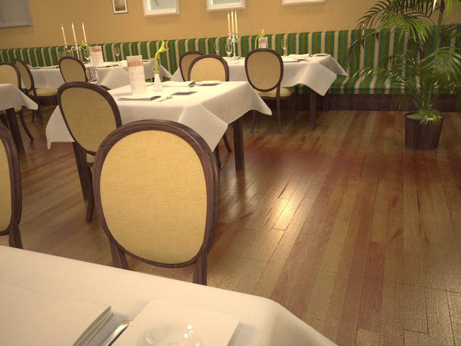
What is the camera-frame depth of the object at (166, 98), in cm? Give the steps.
Edges: (157, 101), (172, 96)
Actual size across the view: about 10.7 cm
Size in the image = sqrt((172 - 157)^2 + (101 - 96)^2) = 16 px
Focal length: about 400 px
Distance = focal length * actual size / size in the image = 400 * 10.7 / 16 = 267.5 cm
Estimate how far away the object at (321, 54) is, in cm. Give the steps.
Edges: (313, 55), (328, 54)
Actual size across the view: about 19.6 cm
Size in the image = sqrt((328 - 313)^2 + (55 - 54)^2) = 15 px
Distance = focal length * actual size / size in the image = 400 * 19.6 / 15 = 522.7 cm
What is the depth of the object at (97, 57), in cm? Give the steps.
Edges: (95, 46), (98, 65)
Actual size across the view: about 29.6 cm
Size in the image = sqrt((98 - 95)^2 + (65 - 46)^2) = 19 px
Distance = focal length * actual size / size in the image = 400 * 29.6 / 19 = 623.2 cm
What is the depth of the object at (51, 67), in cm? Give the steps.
Edges: (41, 68), (58, 66)
Actual size across the view: about 26.6 cm
Size in the image = sqrt((58 - 41)^2 + (68 - 66)^2) = 17 px
Distance = focal length * actual size / size in the image = 400 * 26.6 / 17 = 625.9 cm
